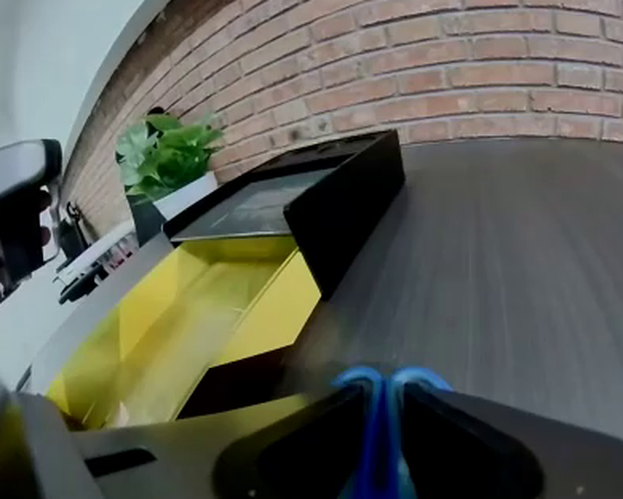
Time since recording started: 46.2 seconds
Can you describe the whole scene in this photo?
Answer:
A black container with a yellow interior sits open on a dark tabletop, with a brick wall behind it. A green plant in a white pot stands near the wall, and the blue-tipped jaws of a gripper show at the bottom edge.
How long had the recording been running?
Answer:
It had been running for 46.2 seconds.
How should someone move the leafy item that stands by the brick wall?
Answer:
Hold it by its base and keep it upright, without pulling on the leaves.
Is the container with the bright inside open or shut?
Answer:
It is open.
From the camera, how far is the spot at pixel (484, 131)? A rough figure will do. Reply in plain English.
Answer:
Close to 428 mm.
Taking the spot at pixel (449, 357) as the reference, how far behind it is the spot at pixel (432, 323) in depth? A rough figure will do. Reply in plain English.
Answer:
23 mm.
Depth comparison between the point near (176, 322) and the spot at pixel (494, 143): which is farther? Reply in plain English.
Answer:
The spot at pixel (494, 143) is the more distant one.
